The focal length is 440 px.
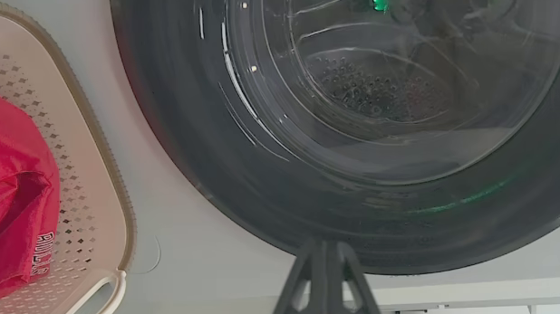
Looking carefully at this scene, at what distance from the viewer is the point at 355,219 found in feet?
1.452

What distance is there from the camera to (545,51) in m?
0.384

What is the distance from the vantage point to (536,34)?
1.256ft

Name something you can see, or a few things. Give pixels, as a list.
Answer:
- door [413, 58]

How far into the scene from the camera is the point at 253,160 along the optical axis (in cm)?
45.8

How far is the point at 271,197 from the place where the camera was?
457 mm

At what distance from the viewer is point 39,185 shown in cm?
40.2

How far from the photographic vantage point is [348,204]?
448mm
